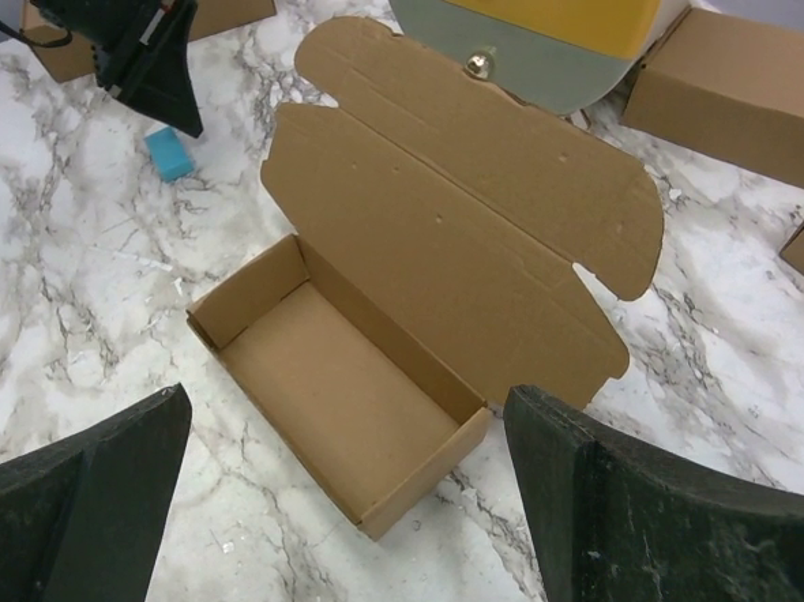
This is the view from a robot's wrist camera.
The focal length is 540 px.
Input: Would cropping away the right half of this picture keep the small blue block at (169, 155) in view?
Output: yes
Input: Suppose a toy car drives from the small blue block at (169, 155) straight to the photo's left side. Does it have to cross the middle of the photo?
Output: no
